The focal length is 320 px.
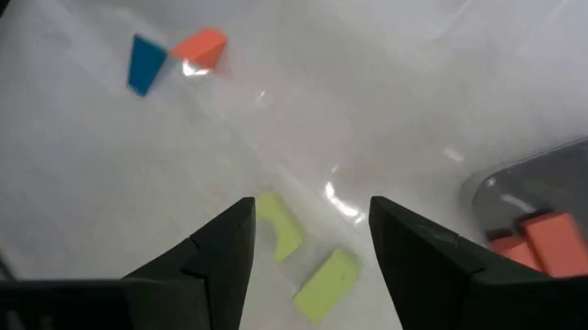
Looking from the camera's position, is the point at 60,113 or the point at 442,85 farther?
the point at 60,113

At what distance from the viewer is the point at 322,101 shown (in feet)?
1.02

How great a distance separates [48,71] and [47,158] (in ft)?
0.38

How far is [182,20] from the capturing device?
0.35 meters

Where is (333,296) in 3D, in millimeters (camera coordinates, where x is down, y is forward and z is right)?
(116, 282, 35)

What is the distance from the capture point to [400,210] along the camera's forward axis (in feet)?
0.31

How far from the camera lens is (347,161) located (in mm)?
305

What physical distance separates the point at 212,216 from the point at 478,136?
0.886 ft

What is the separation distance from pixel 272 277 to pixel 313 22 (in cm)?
26.0

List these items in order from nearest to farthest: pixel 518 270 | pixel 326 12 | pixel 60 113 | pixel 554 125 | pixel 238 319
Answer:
pixel 518 270, pixel 238 319, pixel 554 125, pixel 326 12, pixel 60 113

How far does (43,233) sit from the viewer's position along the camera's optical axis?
41.9 cm

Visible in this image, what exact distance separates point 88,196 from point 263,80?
0.883 feet

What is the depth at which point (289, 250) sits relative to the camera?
0.29 meters

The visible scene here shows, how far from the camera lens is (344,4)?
0.30 meters

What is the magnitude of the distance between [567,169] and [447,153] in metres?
0.09

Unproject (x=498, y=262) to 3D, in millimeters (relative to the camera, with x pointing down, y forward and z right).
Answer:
(20, 64, 41)

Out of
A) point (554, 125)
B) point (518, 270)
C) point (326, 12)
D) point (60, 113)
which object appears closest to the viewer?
point (518, 270)

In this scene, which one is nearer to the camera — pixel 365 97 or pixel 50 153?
pixel 365 97

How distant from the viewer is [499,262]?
6.5 centimetres

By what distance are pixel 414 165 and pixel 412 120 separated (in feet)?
0.13

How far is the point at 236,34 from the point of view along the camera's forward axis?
13.19 inches

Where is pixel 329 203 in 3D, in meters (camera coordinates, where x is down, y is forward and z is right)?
(0.037, 0.311, 0.035)

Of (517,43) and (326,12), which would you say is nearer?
(517,43)
